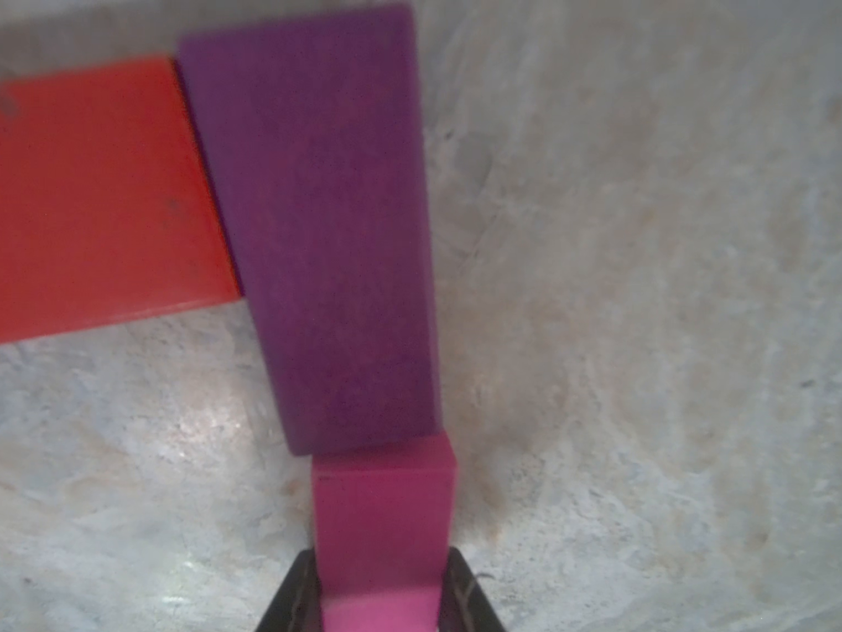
end effector tip to the magenta block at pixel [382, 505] distance: 3.1cm
